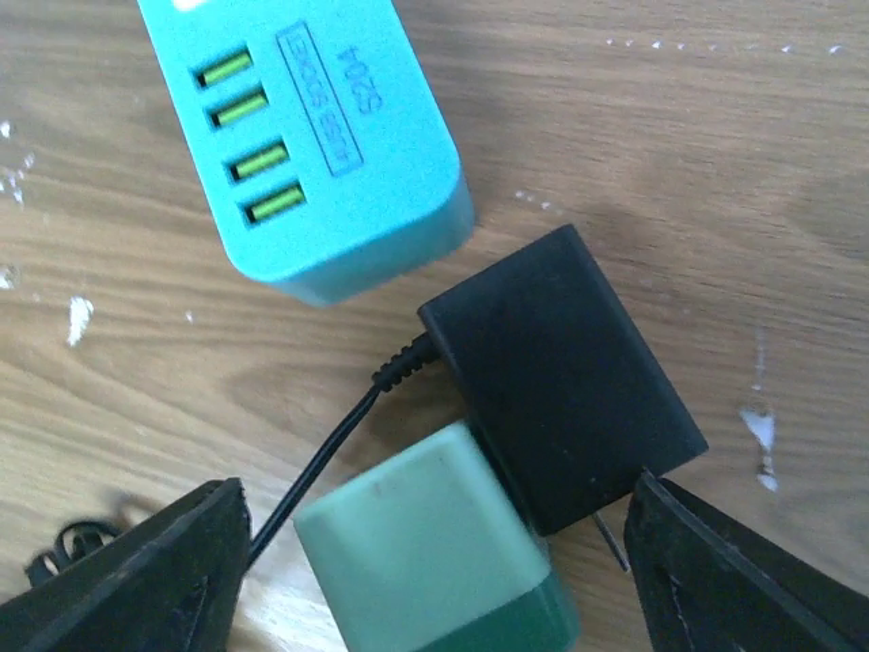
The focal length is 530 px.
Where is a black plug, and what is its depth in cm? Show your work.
Pixel: (577, 410)
Edges: (490, 266), (622, 495)
Apparent size = √((622 - 490)² + (495 - 266)²) = 264 px
Real size ≈ 4.7 cm
Distance from the camera = focal length × real size / apparent size = 530 × 4.7 / 264 = 9.4 cm
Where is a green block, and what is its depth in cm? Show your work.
Pixel: (427, 563)
Edges: (338, 624), (526, 528)
Apparent size = √((526 - 338)² + (624 - 528)²) = 211 px
Real size ≈ 3.9 cm
Distance from the camera = focal length × real size / apparent size = 530 × 3.9 / 211 = 9.8 cm
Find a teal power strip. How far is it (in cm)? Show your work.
Pixel: (321, 146)
Edges: (195, 166), (427, 84)
Apparent size = √((427 - 195)² + (166 - 84)²) = 246 px
Real size ≈ 4.8 cm
Distance from the camera = focal length × real size / apparent size = 530 × 4.8 / 246 = 10.3 cm
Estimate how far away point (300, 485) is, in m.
0.12
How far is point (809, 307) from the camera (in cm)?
11.5
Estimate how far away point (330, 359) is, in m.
0.13
